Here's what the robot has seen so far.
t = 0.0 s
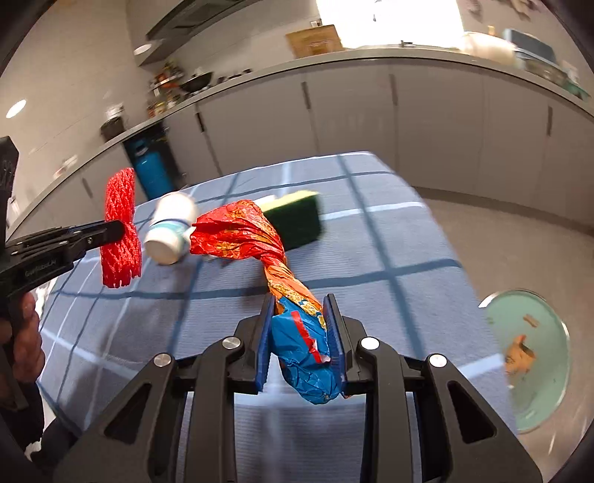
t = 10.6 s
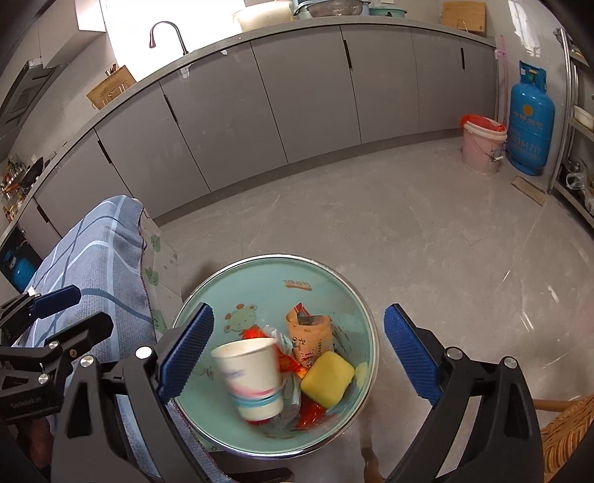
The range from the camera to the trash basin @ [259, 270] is 27.8cm.
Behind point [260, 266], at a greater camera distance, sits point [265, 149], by 75.4cm.
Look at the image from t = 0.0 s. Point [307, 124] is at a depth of 108.4cm.
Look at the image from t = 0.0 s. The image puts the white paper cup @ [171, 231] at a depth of 26.2cm.
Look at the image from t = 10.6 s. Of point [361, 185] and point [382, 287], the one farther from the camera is point [361, 185].
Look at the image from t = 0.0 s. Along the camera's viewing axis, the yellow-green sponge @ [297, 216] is 22.9cm out.
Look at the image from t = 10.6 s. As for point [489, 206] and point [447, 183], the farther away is point [447, 183].
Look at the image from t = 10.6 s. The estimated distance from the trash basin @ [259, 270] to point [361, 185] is 83.6cm.
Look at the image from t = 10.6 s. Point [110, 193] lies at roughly 93.0cm from the camera.
